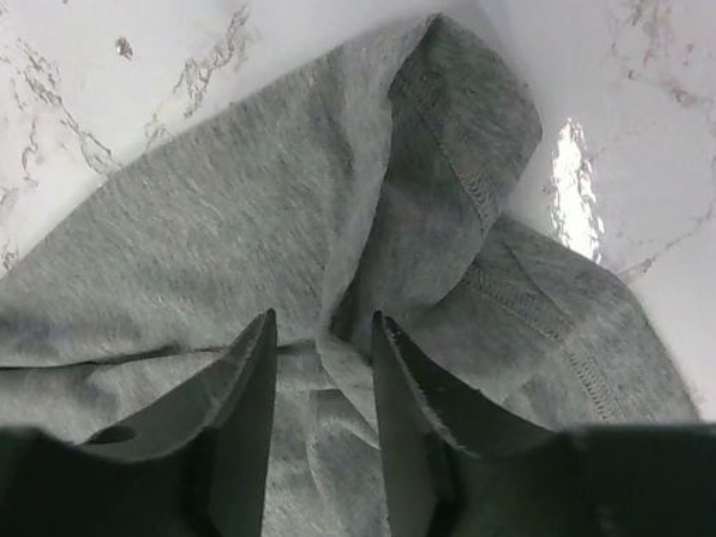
Input: distance the grey t-shirt @ (235, 223) and the spot at pixel (616, 457)
Answer in cm.
Output: 16.2 centimetres
Input: How much is the distance from the spot at pixel (198, 3) to the spot at pixel (383, 269), in cm?
Output: 10.2 centimetres
Input: how far is the spot at pixel (91, 30) from the spot at pixel (17, 158) in real life
Answer in cm.
Output: 6.1 centimetres
Input: how far away is the spot at pixel (201, 498) from the spot at pixel (20, 190)
Answer in cm.
Output: 19.6 centimetres
Input: Find the distance between the grey t-shirt @ (235, 223) and the camera. Answer in cm.
Output: 18.3 centimetres
Input: From this vantage point, how far off is the spot at pixel (383, 269), in cm?
Output: 15.7 centimetres
